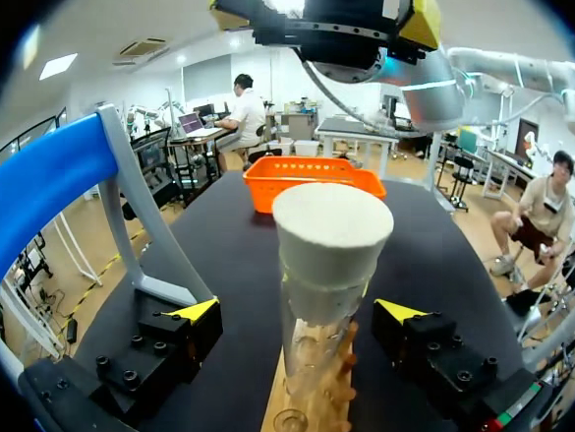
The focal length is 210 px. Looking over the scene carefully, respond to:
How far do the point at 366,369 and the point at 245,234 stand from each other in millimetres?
309

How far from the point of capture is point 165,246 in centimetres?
19.4

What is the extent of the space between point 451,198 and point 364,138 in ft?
5.13

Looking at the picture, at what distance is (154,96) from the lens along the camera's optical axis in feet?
12.97

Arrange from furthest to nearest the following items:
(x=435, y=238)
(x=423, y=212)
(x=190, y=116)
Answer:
1. (x=190, y=116)
2. (x=423, y=212)
3. (x=435, y=238)

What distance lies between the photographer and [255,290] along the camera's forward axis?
11.10 inches

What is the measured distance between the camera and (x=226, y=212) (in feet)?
1.54

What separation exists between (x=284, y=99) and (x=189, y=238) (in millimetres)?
4919

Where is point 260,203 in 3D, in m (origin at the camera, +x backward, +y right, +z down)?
(-0.443, -0.056, -0.027)

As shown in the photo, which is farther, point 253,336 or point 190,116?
point 190,116

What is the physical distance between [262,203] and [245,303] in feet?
0.76

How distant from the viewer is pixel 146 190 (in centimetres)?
17.4

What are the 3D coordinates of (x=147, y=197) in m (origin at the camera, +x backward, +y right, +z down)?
(-0.175, -0.140, -0.020)

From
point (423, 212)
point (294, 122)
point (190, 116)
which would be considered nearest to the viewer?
point (423, 212)

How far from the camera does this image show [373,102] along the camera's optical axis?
13.743ft

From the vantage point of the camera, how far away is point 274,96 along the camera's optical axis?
4554 mm

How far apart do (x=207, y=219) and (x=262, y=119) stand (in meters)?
2.09

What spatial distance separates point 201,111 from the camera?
4887 millimetres

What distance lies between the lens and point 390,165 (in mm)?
3162

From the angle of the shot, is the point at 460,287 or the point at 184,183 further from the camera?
the point at 184,183

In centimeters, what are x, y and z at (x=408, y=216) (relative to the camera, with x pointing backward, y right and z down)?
(-43.8, 28.7, -0.3)

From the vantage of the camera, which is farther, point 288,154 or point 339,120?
point 288,154

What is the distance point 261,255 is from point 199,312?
25.9 cm
